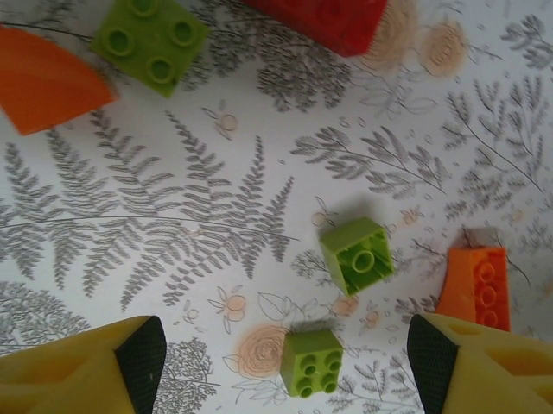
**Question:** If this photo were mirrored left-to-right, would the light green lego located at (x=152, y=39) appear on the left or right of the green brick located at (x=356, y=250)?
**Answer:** right

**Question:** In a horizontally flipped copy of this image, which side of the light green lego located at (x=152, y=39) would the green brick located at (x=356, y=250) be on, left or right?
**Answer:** left

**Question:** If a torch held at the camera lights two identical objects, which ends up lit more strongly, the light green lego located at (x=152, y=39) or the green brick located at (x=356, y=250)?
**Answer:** the light green lego

